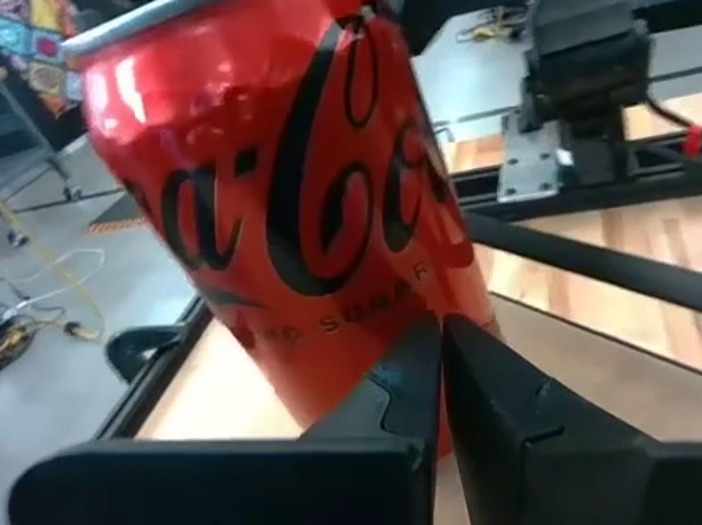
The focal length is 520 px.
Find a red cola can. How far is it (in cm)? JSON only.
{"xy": [259, 129], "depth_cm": 9.4}
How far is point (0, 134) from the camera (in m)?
3.62
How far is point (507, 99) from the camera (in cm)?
268.0
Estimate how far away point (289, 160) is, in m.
0.10
